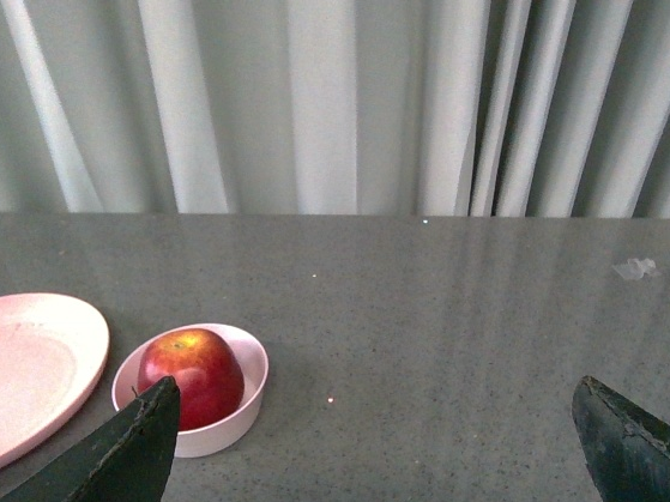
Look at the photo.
The camera's distance to the bowl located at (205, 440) comes out to 34 cm.
The camera's distance to the apple comes out to 35 cm.
The up/down offset of the bowl from the tool axis, in the gripper's frame, is 20 cm down.
To bring the tool in line with the apple, nudge it left.
I need to move sideways to line up with the bowl, and the move is 10 cm left.
